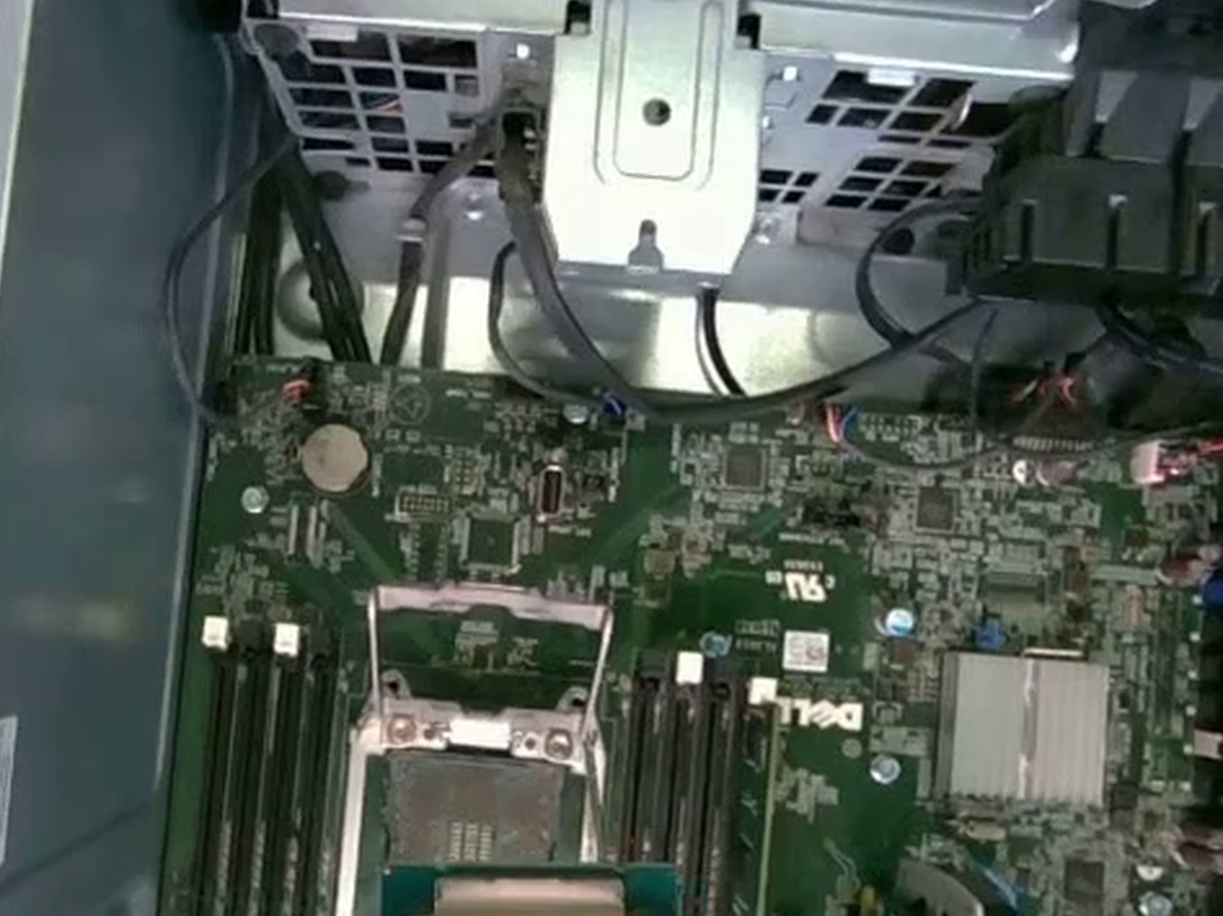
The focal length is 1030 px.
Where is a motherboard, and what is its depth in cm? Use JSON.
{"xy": [864, 679], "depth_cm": 30.6}
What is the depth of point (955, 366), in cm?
30.5
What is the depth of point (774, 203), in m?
0.32
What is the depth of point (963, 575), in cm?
30.6
